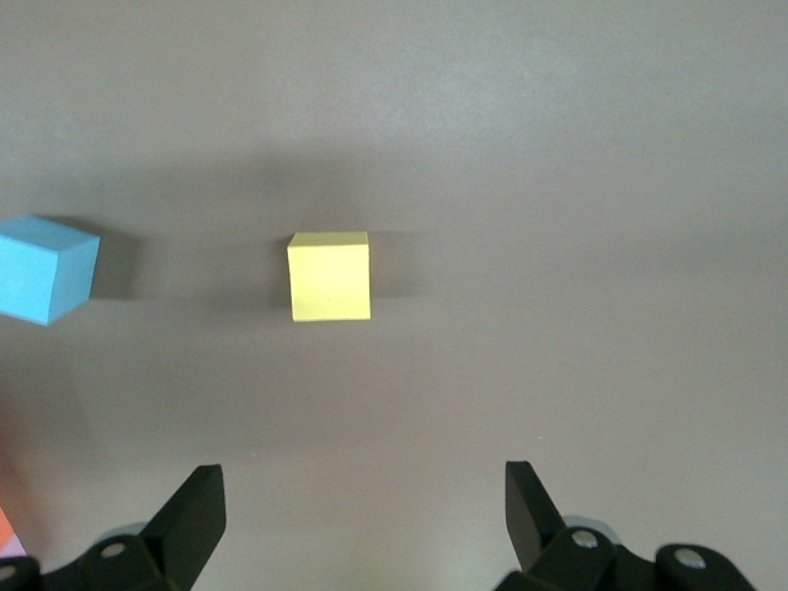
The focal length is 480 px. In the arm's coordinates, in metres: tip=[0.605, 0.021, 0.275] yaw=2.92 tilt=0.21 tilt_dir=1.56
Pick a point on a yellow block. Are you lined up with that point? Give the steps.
Yellow block: pixel (329, 261)
Going straight down, the gripper lands at: (367, 287)
Offset right in the picture: about -0.028 m
Offset up in the picture: about 0.021 m
Picture right, in the arm's axes = (cos(yaw), sin(yaw)) = (cos(2.92), sin(2.92)) = (-0.976, 0.220)
Picture up, in the arm's axes = (-sin(yaw), cos(yaw)) = (-0.220, -0.976)
Move = offset right * picture right + offset up * picture up = -0.028 * (-0.976, 0.220) + 0.021 * (-0.220, -0.976) = (0.023, -0.027) m
Target = tip + move = (0.605, 0.021) + (0.023, -0.027) = (0.628, -0.006) m
Distance to move = sqrt(0.023^2 + (-0.027)^2) = 0.035 m
Lined up (within 0.02 m)? 0.035 >= 0.02, so no
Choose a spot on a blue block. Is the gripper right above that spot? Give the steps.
Blue block: pixel (47, 257)
Going straight down, the gripper lands at: (367, 287)
Offset right in the picture: about -0.234 m
Offset up in the picture: about 0.029 m
Picture right, in the arm's axes = (cos(yaw), sin(yaw)) = (cos(2.92), sin(2.92)) = (-0.976, 0.220)
Picture up, in the arm's axes = (-sin(yaw), cos(yaw)) = (-0.220, -0.976)
Move = offset right * picture right + offset up * picture up = -0.234 * (-0.976, 0.220) + 0.029 * (-0.220, -0.976) = (0.222, -0.080) m
Target = tip + move = (0.605, 0.021) + (0.222, -0.080) = (0.827, -0.059) m
Distance to move = sqrt(0.222^2 + (-0.080)^2) = 0.236 m
Lined up (within 0.02 m)? 0.236 >= 0.02, so no
